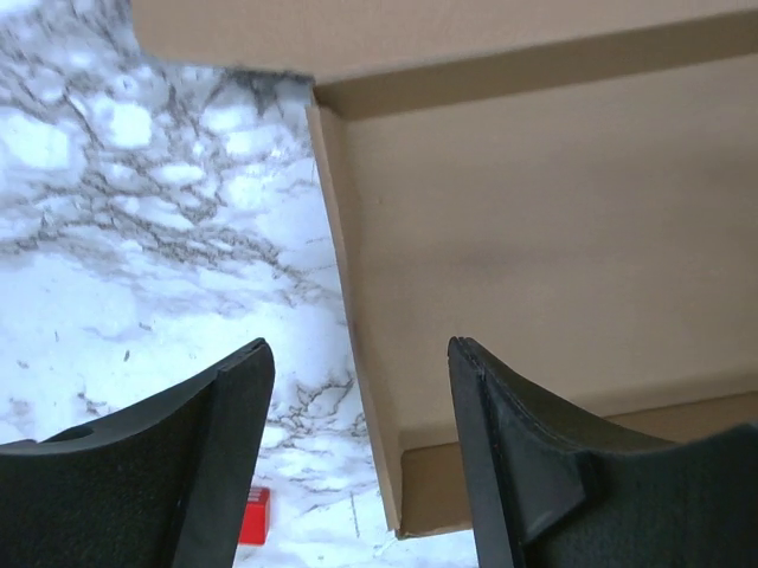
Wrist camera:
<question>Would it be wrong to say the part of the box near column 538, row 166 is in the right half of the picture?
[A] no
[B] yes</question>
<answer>A</answer>
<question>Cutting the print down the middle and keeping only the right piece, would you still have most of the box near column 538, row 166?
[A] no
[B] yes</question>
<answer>B</answer>
